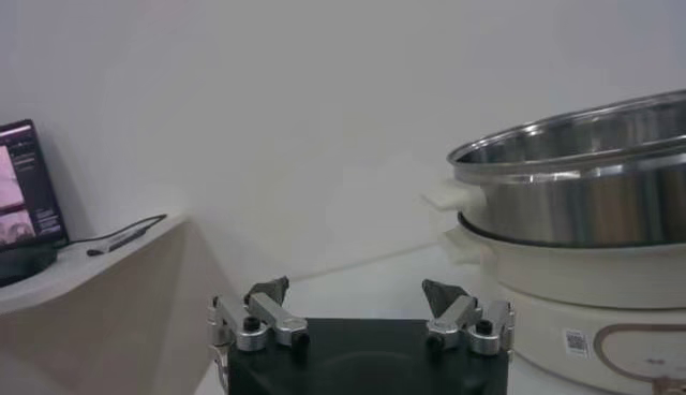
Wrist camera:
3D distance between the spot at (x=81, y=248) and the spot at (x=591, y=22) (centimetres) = 100
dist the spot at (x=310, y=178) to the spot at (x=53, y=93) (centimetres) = 55
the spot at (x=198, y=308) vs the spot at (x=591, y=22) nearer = spot at (x=591, y=22)
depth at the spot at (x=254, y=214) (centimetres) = 74
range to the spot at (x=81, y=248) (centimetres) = 61
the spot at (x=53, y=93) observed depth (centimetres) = 71
